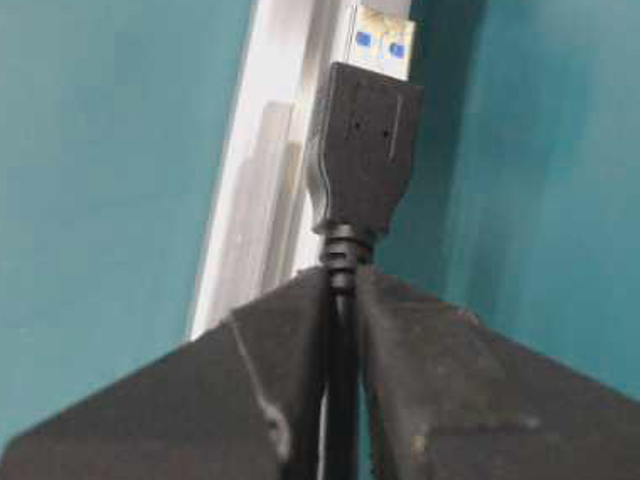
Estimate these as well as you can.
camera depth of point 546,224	24.0cm.
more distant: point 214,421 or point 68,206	Point 68,206.
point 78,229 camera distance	22.0cm.
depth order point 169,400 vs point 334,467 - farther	Point 334,467.
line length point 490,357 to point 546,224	13.2cm.
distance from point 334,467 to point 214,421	3.9cm.
